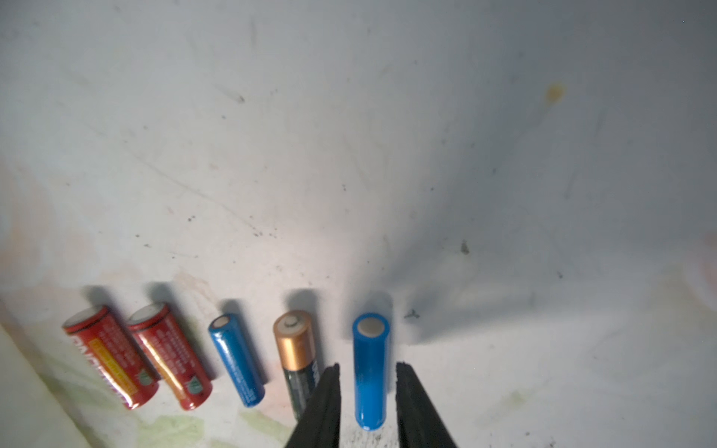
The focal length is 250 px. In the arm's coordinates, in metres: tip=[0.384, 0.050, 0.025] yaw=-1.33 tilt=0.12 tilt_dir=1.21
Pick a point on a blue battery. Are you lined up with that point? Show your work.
Blue battery: pixel (371, 372)
Where the gripper would land: (361, 370)
Gap right in the picture ≈ 0.004 m
Gap up in the picture ≈ -0.001 m
Picture right, in the arm's axes = (cos(yaw), sin(yaw)) = (cos(-1.33), sin(-1.33)) = (0.238, -0.971)
Picture up, in the arm's axes = (-sin(yaw), cos(yaw)) = (0.971, 0.238)
Move = gap right × picture right + gap up × picture up = 0.004 × (0.238, -0.971) + (-0.001) × (0.971, 0.238) = (0.000, -0.004) m
New position = tip + move = (0.384, 0.050) + (0.000, -0.004) = (0.384, 0.046) m
Length of the move = √(0.000² + (-0.004)²) = 0.004 m
Lined up (within 0.02 m)? 0.004 < 0.02, so yes
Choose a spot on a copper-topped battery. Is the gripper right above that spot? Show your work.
Copper-topped battery: pixel (296, 349)
Where the gripper would land: (361, 370)
Gap right in the picture ≈ -0.024 m
Gap up in the picture ≈ 0.009 m
Picture right, in the arm's axes = (cos(yaw), sin(yaw)) = (cos(-1.33), sin(-1.33)) = (0.238, -0.971)
Picture up, in the arm's axes = (-sin(yaw), cos(yaw)) = (0.971, 0.238)
Move = gap right × picture right + gap up × picture up = -0.024 × (0.238, -0.971) + 0.009 × (0.971, 0.238) = (0.003, 0.025) m
New position = tip + move = (0.384, 0.050) + (0.003, 0.025) = (0.387, 0.075) m
Length of the move = √(0.003² + 0.025²) = 0.025 m
Lined up (within 0.02 m)? 0.025 ≥ 0.02, so no
